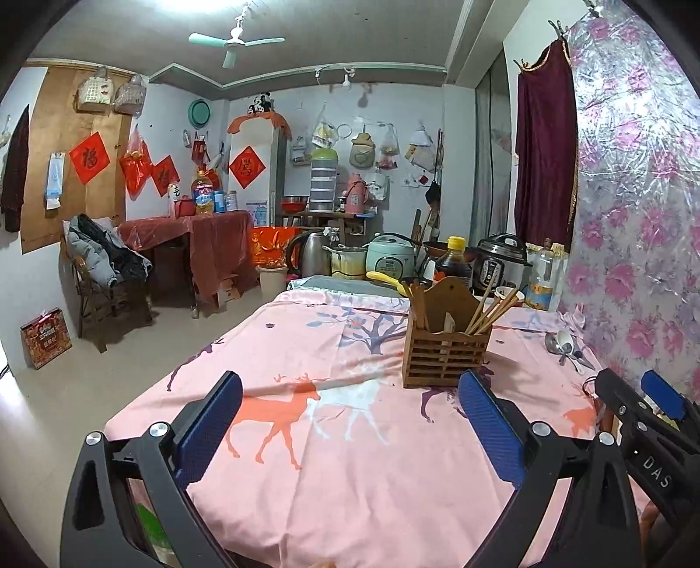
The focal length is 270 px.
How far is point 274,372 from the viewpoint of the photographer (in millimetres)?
479

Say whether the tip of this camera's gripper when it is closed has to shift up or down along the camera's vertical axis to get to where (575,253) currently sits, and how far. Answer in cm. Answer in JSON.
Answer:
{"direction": "up", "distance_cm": 18.5}

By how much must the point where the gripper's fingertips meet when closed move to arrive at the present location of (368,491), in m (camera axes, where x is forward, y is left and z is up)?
(0.131, -0.020, -0.198)

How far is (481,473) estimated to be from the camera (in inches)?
10.82

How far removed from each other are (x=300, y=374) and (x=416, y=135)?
2.584 m

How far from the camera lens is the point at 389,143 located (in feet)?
7.684

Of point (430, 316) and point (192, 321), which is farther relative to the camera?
point (192, 321)

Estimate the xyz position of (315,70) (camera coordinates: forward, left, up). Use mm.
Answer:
(1834, 334, 2124)

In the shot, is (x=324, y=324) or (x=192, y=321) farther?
(x=192, y=321)

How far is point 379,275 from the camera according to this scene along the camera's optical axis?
105.6 cm

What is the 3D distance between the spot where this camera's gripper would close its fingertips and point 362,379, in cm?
36.8

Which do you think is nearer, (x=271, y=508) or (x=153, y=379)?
(x=271, y=508)

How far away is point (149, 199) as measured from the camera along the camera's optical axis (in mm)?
1922

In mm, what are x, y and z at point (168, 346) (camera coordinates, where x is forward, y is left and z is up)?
(1410, 1164, -314)

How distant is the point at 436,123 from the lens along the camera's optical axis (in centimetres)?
216.1

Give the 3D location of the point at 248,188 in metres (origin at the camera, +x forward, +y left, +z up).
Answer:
(2.394, 1.028, 1.084)

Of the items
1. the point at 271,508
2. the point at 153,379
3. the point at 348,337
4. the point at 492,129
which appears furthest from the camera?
the point at 492,129

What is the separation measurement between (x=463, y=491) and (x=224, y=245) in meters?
2.076

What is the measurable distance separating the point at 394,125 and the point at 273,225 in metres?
1.599

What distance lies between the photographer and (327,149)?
218.5 centimetres

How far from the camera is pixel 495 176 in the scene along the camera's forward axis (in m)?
2.095

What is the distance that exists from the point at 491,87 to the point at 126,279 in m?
3.052

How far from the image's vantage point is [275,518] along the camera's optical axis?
212 mm

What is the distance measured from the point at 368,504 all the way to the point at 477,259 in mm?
1099

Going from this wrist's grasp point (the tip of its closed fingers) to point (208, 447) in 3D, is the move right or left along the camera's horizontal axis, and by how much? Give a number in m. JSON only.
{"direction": "left", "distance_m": 0.052}

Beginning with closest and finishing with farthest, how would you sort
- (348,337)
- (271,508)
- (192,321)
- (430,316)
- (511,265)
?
(271,508) < (430,316) < (348,337) < (511,265) < (192,321)

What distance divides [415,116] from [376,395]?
2.709 m
